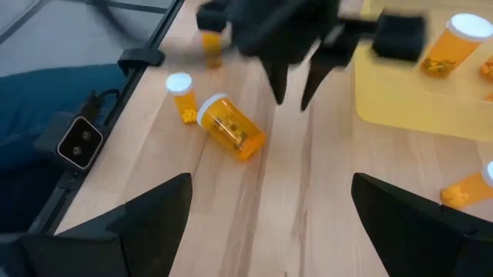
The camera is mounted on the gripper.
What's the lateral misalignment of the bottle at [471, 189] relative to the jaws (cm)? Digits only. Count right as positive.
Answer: +19.1
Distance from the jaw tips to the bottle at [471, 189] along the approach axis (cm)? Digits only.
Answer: 9.7
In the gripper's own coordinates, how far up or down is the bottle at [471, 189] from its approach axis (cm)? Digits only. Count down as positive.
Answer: +6.5
